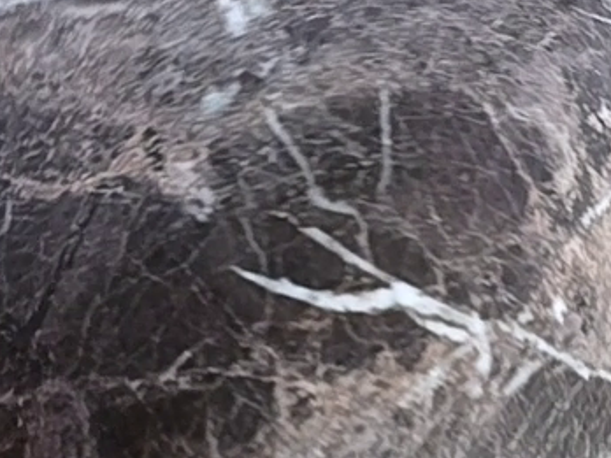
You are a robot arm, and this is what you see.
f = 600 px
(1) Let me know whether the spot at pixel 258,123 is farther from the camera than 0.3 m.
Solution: No
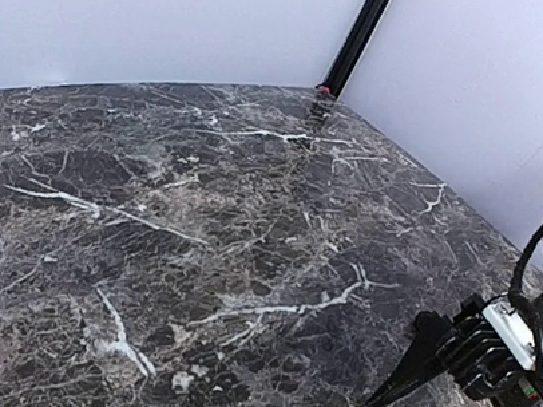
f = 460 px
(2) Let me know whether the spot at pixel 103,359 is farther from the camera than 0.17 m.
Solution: Yes
